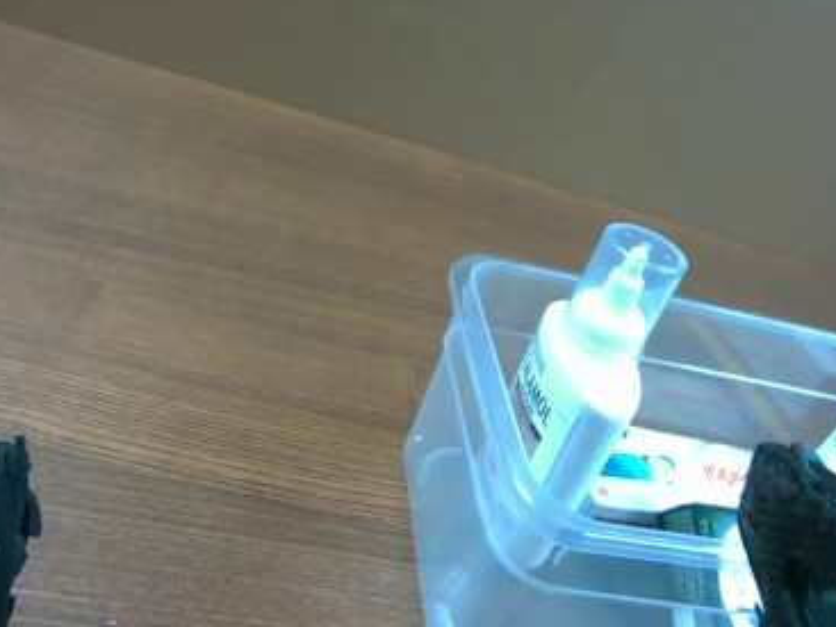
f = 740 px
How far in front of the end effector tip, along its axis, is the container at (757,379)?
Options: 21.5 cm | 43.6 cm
21.5 cm
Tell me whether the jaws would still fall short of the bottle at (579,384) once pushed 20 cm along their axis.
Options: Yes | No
No
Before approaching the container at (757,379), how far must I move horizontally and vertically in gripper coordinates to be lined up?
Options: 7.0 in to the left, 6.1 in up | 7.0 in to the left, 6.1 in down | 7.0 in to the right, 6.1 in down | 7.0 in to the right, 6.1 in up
7.0 in to the right, 6.1 in down
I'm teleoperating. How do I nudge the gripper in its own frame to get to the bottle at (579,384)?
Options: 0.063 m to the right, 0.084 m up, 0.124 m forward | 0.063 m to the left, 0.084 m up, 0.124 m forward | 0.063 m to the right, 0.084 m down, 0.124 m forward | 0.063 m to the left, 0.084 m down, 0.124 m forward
0.063 m to the right, 0.084 m down, 0.124 m forward
